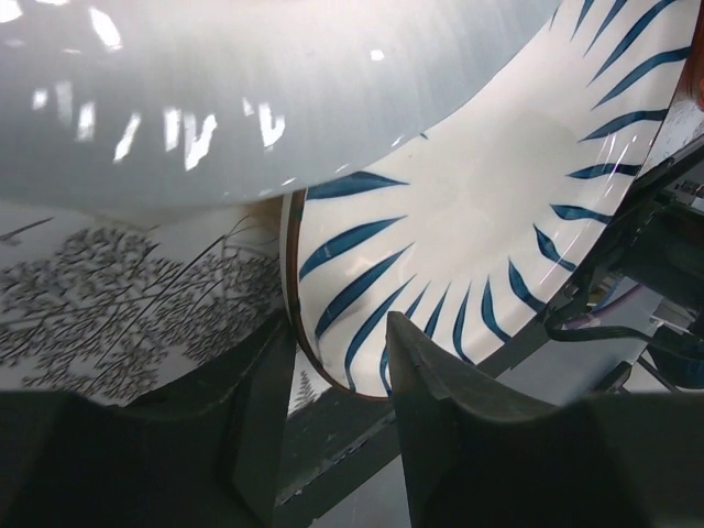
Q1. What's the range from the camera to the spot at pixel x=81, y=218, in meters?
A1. 0.094 meters.

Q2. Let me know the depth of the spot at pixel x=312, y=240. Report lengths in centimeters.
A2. 12.8 centimeters.

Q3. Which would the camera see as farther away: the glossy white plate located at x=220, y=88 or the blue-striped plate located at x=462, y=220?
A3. The blue-striped plate.

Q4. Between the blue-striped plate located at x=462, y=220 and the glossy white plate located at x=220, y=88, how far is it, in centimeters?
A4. 12.9 centimeters.

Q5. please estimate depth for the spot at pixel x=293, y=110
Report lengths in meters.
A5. 0.070 meters.

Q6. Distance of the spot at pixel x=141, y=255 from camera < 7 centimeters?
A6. No.

